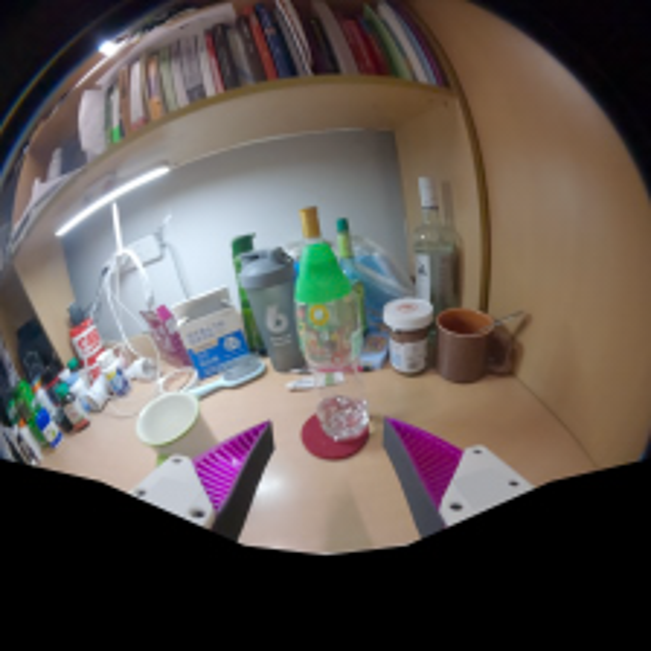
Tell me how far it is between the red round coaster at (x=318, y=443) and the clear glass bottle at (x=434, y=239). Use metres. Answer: 0.370 metres.
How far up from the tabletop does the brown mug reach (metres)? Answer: 0.089 metres.
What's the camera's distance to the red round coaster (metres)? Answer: 0.305 metres.
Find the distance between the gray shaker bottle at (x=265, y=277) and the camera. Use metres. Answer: 0.378 metres.
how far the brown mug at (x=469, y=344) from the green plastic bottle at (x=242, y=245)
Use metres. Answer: 0.423 metres.
